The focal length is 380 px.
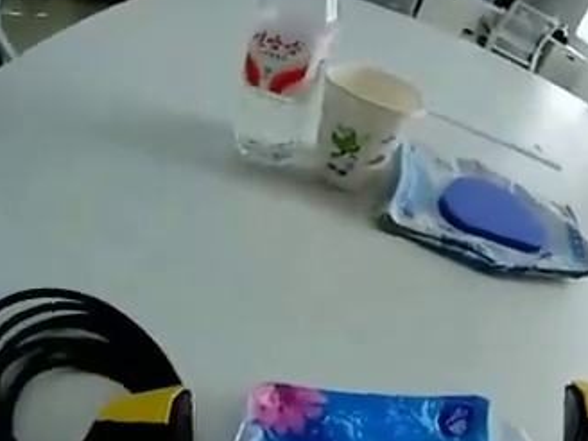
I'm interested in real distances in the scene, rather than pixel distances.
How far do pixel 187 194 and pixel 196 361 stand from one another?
0.118 meters

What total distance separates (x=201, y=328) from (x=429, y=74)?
1.724 ft

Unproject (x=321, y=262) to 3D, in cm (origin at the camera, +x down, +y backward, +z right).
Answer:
(2.6, -23.7, 1.7)

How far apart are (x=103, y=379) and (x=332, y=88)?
21.8 centimetres

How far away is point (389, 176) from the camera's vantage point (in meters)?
0.316

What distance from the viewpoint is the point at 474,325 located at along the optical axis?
8.75 inches

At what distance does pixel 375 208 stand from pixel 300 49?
0.432 feet

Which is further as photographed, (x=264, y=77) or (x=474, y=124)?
(x=474, y=124)

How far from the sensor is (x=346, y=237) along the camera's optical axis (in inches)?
10.11

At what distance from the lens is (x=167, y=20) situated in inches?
19.05

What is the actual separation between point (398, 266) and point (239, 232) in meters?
0.108

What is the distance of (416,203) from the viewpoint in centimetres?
28.6

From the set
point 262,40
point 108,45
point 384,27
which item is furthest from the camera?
point 384,27

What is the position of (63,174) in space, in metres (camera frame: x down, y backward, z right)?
(-0.033, -0.243, -0.174)

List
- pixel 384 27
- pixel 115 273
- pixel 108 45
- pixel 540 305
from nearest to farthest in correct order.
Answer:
pixel 115 273 → pixel 540 305 → pixel 108 45 → pixel 384 27

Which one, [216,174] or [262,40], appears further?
[216,174]

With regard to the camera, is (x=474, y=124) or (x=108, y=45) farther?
(x=474, y=124)

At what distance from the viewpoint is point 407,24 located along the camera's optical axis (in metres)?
0.783

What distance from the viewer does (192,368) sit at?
0.570 ft

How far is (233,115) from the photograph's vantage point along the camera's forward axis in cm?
33.4

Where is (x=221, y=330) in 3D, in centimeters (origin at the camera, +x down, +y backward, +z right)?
(5.7, -19.2, -4.0)

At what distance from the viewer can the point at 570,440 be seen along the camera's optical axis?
2.68 inches

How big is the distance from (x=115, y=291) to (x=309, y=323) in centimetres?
11.1
